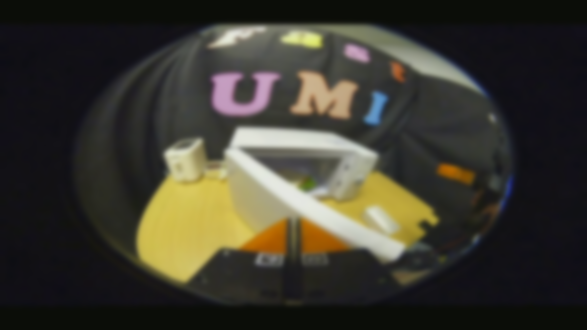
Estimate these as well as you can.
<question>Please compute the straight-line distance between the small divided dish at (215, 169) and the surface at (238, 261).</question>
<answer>Roughly 0.609 m in a straight line.</answer>
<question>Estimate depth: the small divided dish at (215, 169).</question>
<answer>Close to 0.583 m.</answer>
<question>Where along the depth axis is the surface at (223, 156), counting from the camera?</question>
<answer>Around 0.687 m.</answer>
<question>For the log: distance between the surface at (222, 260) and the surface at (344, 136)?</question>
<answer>~0.843 m</answer>
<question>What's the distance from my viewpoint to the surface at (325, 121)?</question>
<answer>The camera is 0.707 m from the surface at (325, 121).</answer>
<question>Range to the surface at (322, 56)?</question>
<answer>Roughly 0.520 m from the viewpoint.</answer>
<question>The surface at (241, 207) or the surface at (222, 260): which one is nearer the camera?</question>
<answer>Pretty sure it's the surface at (222, 260).</answer>
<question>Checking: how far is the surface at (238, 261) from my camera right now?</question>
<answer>The depth is 0.061 m.</answer>
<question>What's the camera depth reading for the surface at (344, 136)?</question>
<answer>Somewhere near 0.792 m.</answer>
